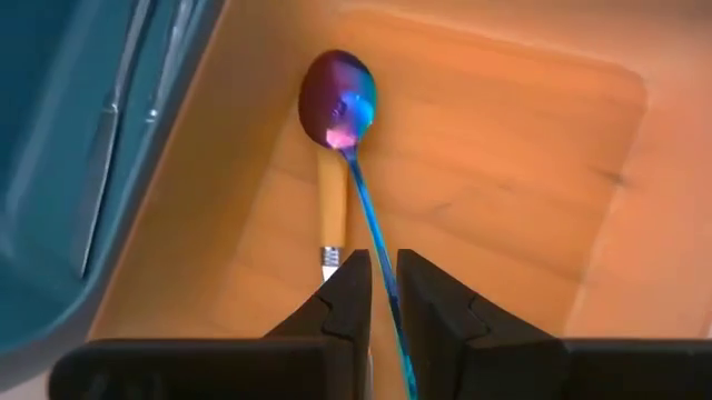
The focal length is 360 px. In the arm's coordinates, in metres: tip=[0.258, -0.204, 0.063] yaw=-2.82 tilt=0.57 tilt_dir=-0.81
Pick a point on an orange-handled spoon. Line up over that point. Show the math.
Orange-handled spoon: pixel (332, 195)
Where the gripper would land: (413, 261)
Offset right in the image ≈ -0.040 m
Offset up in the image ≈ 0.034 m
Image right, in the arm's axes = (cos(yaw), sin(yaw)) = (cos(-2.82), sin(-2.82)) = (-0.949, -0.316)
Image up, in the arm's axes = (-sin(yaw), cos(yaw)) = (0.316, -0.949)
Move = offset right · image right + offset up · image up = -0.040 · (-0.949, -0.316) + 0.034 · (0.316, -0.949) = (0.049, -0.020) m
Goal = tip + move = (0.258, -0.204) + (0.049, -0.020) = (0.307, -0.224) m
Distance to move = √(0.049² + (-0.020)²) = 0.053 m
Lined up before moving (within 0.02 m)? 0.053 ≥ 0.02, so no
